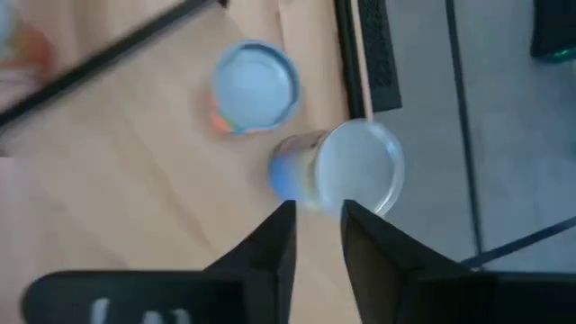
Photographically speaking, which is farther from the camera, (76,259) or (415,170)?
(415,170)

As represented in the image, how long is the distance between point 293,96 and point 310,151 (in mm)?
51

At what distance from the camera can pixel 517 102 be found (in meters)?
1.871

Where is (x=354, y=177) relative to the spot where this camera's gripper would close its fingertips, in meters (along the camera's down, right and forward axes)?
(-0.010, 0.031, 0.084)

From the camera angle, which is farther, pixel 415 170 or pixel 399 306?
pixel 415 170

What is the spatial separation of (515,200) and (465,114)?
2.302 feet

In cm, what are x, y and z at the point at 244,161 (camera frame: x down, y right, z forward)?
(-0.3, -4.1, 25.9)

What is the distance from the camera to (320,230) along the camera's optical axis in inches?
11.39

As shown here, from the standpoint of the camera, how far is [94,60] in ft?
0.618

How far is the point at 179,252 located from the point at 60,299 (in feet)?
0.720

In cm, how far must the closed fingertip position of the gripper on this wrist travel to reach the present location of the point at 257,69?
14.0

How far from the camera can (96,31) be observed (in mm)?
343

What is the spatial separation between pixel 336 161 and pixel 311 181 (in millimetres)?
21

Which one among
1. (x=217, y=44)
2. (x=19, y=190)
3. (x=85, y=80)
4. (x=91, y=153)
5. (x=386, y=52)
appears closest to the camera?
(x=85, y=80)

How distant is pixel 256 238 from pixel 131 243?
7.63 inches

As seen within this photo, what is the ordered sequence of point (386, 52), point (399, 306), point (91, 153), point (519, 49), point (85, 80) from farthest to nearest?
1. point (519, 49)
2. point (386, 52)
3. point (91, 153)
4. point (85, 80)
5. point (399, 306)

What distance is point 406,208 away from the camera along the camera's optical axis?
4.999 ft

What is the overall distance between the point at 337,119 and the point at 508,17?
2.091 meters

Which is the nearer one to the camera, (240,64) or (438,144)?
(240,64)

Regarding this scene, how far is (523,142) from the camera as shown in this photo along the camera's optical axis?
1.900m

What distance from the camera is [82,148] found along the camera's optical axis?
212 millimetres

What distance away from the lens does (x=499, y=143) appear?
5.937ft

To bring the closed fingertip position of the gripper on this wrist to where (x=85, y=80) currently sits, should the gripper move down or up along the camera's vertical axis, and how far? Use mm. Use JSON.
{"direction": "up", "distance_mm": 73}

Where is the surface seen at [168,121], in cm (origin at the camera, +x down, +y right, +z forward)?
(-3.5, -9.8, 23.5)

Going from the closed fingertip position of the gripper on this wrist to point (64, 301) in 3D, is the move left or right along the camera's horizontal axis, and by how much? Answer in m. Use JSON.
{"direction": "left", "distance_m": 0.037}

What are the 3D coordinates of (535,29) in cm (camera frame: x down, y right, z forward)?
(-87.8, 159.0, 187.7)

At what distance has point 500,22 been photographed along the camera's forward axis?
1.818m
